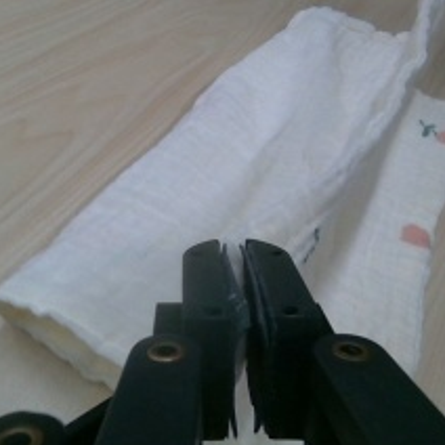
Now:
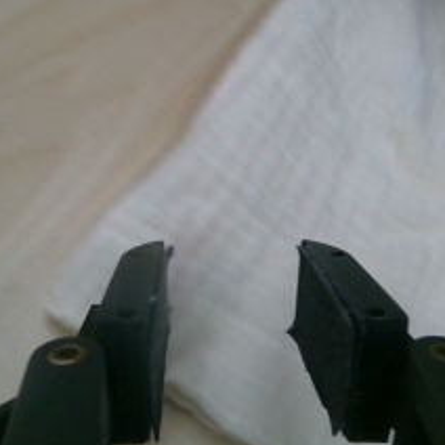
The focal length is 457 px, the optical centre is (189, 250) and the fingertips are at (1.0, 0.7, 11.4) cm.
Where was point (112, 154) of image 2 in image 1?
[107, 138]
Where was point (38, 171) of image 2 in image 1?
[56, 145]
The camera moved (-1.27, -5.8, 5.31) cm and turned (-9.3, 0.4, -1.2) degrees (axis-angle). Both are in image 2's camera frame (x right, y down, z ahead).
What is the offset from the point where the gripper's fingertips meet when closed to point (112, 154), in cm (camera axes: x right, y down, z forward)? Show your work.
Same point in image 1: (107, 138)
Lens distortion: small
Corrected for the turn = (107, 138) rotated by (9.3, -0.4, 1.2) degrees = (102, 53)
Disparity in y = 53 − 154 = -101 px
Pixels from centre = 53 − 250 = -197 px
Depth = (focal length × move down − pixels from centre × move ahead) / disparity = (457 × (-5.8) − (-197) × 5.31) / (-101) = (-2650.6 − (-1046.07)) / (-101) = -1604.53 / (-101) = 15.9 cm
Right of the camera = (x − centre x) × depth / focal length = (112 − 189) × 15.9 / 457 = -2.7 cm
Down from the camera = (y − centre y) × depth / focal length = (154 − 250) × 15.9 / 457 = -3.3 cm
From the fingertips = (right, down, depth) − fingertips = (-2.7, -3.3, 15.9) − (1.0, 0.7, 11.4) = (-3.7, -4.0, 4.5) cm
Between the fingers? no
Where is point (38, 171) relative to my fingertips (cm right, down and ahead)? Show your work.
Same point in image 1: (56, 145)
Lens distortion: small
Corrected for the turn = (56, 145) rotated by (9.3, -0.4, 1.2) degrees = (48, 60)
Disparity in y = 60 − 171 = -111 px
Pixels from centre = 60 − 250 = -190 px
Depth = (focal length × move down − pixels from centre × move ahead) / disparity = (457 × (-5.8) − (-190) × 5.31) / (-111) = (-2650.6 − (-1008.9)) / (-111) = -1641.7 / (-111) = 14.8 cm
Right of the camera = (x − centre x) × depth / focal length = (38 − 189) × 14.8 / 457 = -4.9 cm
Down from the camera = (y − centre y) × depth / focal length = (171 − 250) × 14.8 / 457 = -2.6 cm
From the fingertips = (right, down, depth) − fingertips = (-4.9, -2.6, 14.8) − (1.0, 0.7, 11.4) = (-5.9, -3.3, 3.4) cm
Between the fingers? no
